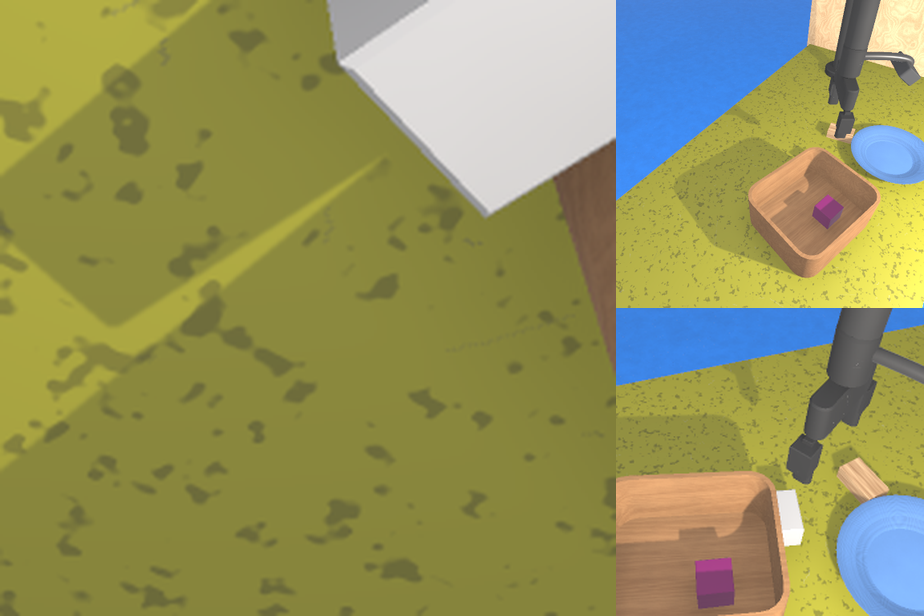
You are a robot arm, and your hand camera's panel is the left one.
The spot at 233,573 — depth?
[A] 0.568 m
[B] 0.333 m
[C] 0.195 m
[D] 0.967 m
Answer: B
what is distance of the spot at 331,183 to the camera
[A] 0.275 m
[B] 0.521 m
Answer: A
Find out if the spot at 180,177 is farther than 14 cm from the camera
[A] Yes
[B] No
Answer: A
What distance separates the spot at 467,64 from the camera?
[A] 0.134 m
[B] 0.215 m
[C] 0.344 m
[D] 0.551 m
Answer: B
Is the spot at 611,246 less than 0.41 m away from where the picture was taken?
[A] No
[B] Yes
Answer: B
